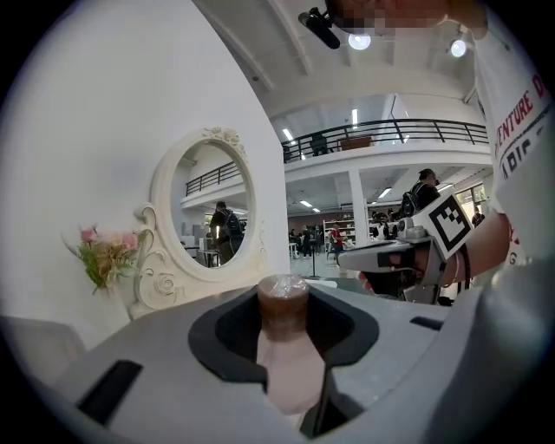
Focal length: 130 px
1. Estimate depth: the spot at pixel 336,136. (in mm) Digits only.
3057
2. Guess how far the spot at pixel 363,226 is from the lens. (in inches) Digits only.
95.5
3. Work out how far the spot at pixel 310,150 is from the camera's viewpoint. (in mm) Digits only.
3458
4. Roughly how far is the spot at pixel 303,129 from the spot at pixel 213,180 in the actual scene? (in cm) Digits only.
537.6
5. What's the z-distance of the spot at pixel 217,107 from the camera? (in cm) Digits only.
51.0
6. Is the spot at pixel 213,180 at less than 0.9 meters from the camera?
Yes.
